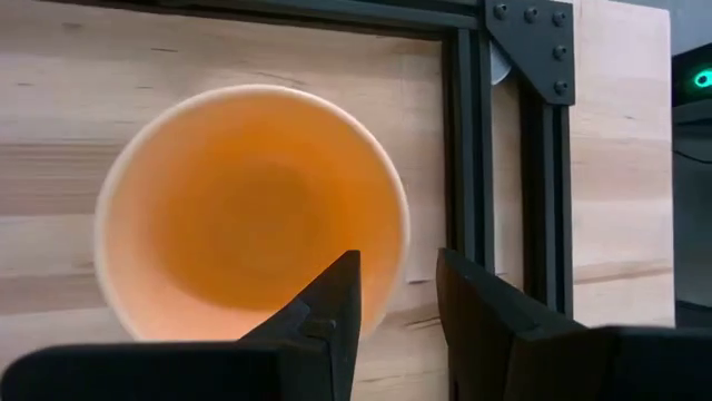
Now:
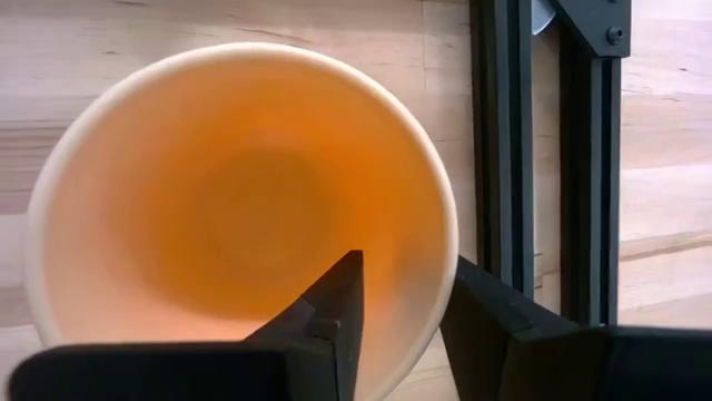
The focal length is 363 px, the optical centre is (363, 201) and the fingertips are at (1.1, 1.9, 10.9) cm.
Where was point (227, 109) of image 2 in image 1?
[238, 133]
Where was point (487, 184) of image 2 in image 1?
[455, 207]
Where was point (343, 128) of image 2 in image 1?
[327, 150]
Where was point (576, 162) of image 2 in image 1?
[533, 191]
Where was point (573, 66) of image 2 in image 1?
[531, 111]
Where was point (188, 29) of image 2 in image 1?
[208, 71]
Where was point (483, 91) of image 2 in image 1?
[451, 128]
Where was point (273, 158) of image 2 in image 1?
[271, 176]
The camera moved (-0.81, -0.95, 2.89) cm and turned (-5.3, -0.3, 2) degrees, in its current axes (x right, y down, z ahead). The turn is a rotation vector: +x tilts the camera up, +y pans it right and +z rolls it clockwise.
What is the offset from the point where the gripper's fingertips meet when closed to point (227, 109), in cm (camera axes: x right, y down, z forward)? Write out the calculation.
Same point in image 1: (238, 133)
Lens distortion: small
Without the rotation = (238, 133) rotated by (5.3, 0.3, -2) degrees = (235, 102)
Disparity in x = 235 - 227 = 8 px, too small to triangulate
Estimated depth: about 10.1 cm
Right of the camera = (x - centre x) * depth / focal length = (227 - 363) * 10.1 / 363 = -3.8 cm
Down from the camera = (y - centre y) * depth / focal length = (109 - 201) * 10.1 / 363 = -2.6 cm
Offset = (right, down, depth) - fingertips = (-3.8, -2.6, 10.1) - (1.1, 1.9, 10.9) = (-4.9, -4.5, -0.8) cm
Is that point where the fingertips would close? no
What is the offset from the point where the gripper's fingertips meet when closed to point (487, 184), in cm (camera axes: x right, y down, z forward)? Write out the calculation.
Same point in image 1: (455, 207)
Lens distortion: small
Without the rotation = (455, 207) rotated by (5.3, 0.3, -2) degrees = (457, 170)
Disparity in x = 457 - 487 = -30 px
Pixels from centre = 457 - 363 = 94 px
Depth = (focal length * move right - pixels from centre * move ahead) / disparity = (363 * (-0.81) - 94 * 2.89) / (-30) = (-294.03 - 271.66) / (-30) = -565.69 / (-30) = 18.9 cm
Right of the camera = (x - centre x) * depth / focal length = (487 - 363) * 18.9 / 363 = 6.5 cm
Down from the camera = (y - centre y) * depth / focal length = (184 - 201) * 18.9 / 363 = -0.9 cm
Offset = (right, down, depth) - fingertips = (6.5, -0.9, 18.9) - (1.1, 1.9, 10.9) = (5.4, -2.8, 8.0) cm
Is that point where the fingertips would close? no
